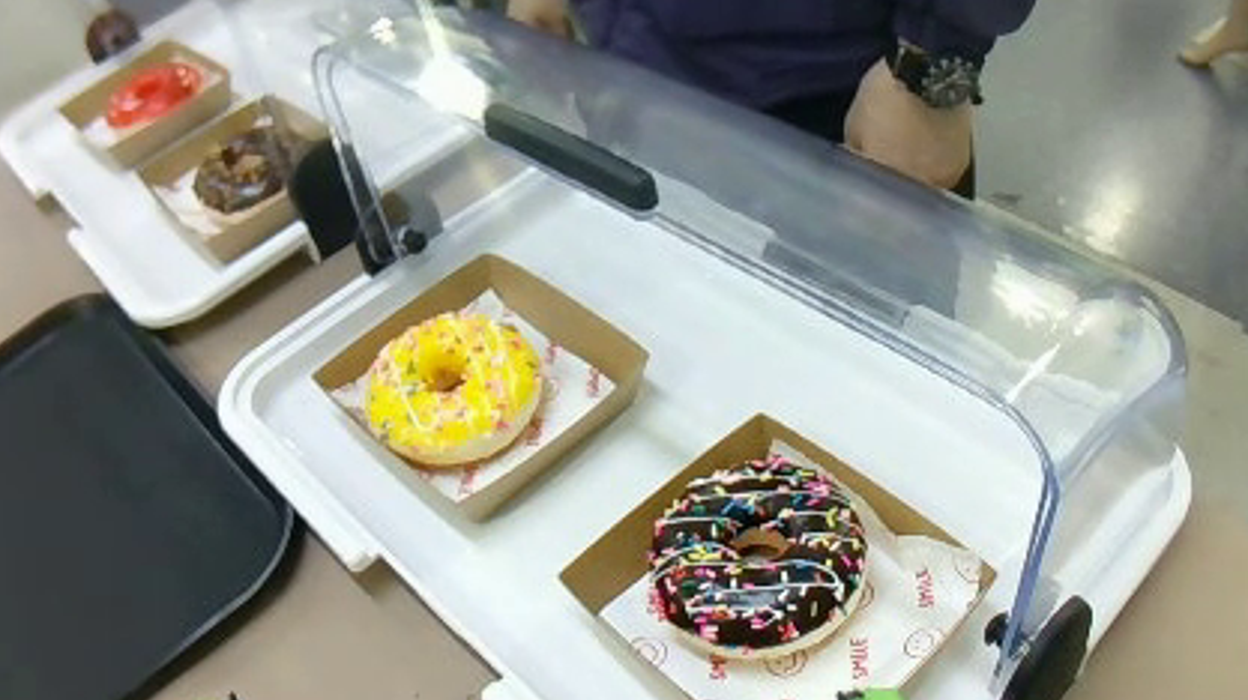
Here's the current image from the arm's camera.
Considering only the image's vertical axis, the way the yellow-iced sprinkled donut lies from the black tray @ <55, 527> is up.
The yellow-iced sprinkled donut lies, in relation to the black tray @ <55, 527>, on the right side of it in the image.
